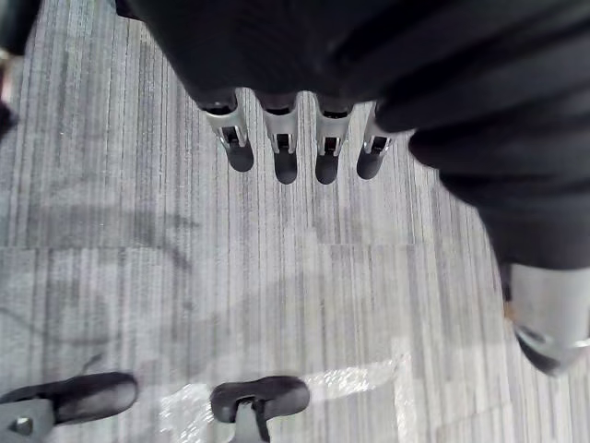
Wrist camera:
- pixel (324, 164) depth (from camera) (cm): 18.3
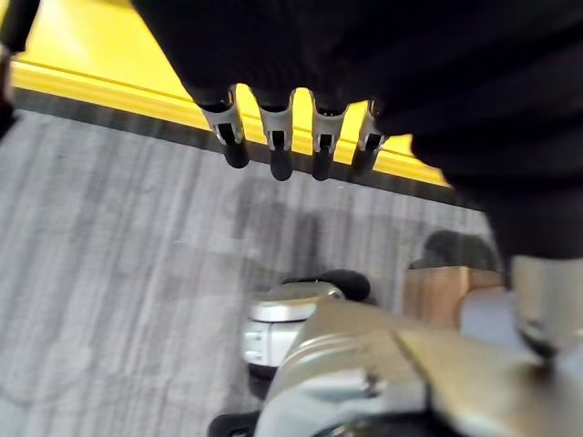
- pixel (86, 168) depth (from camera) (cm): 56.8
